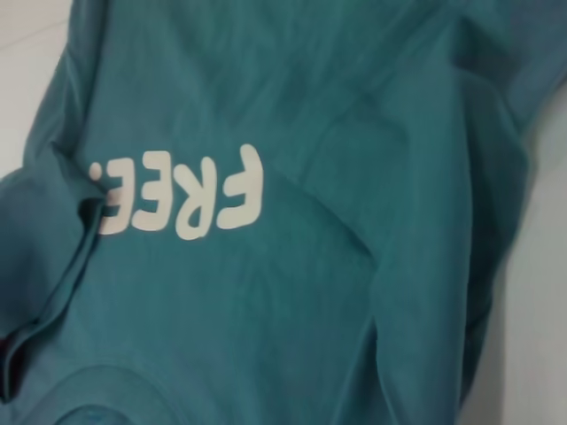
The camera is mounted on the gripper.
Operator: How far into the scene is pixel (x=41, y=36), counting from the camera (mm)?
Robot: I'd say 558 millimeters.
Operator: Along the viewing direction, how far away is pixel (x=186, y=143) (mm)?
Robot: That's 358 millimeters.
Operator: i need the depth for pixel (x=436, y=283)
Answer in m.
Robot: About 0.216 meters.
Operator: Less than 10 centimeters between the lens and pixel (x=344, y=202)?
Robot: no
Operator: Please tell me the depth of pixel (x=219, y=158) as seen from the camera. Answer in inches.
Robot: The camera is 13.1 inches from pixel (x=219, y=158).
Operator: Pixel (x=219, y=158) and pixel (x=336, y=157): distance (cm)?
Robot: That's roughly 8.8 centimeters.
